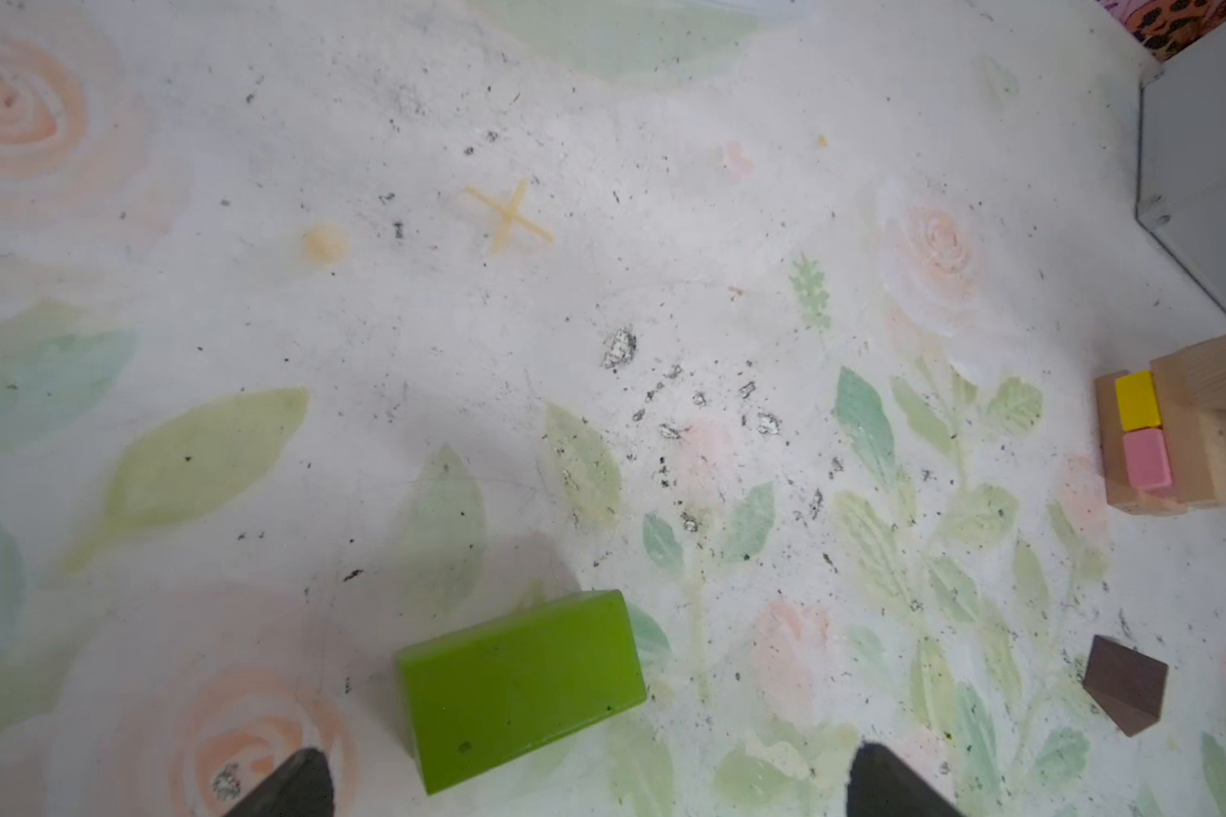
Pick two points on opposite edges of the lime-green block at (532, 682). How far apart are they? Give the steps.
Physical span ~ 6.0 cm
Opposite edges: (410, 724), (636, 648)
Span in pixels = sqrt((636 - 410)**2 + (724 - 648)**2) = 238 px
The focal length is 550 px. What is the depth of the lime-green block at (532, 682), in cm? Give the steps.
Distance from the camera = focal length * physical span / span in pixels = 550 * 6.0 / 238 = 13.9 cm
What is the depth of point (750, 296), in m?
0.236
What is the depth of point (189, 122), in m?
0.162
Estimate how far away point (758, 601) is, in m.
0.207
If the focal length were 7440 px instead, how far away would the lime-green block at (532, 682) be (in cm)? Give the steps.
Distance from the camera = focal length * physical span / span in pixels = 7440 * 6.0 / 238 = 187.6 cm
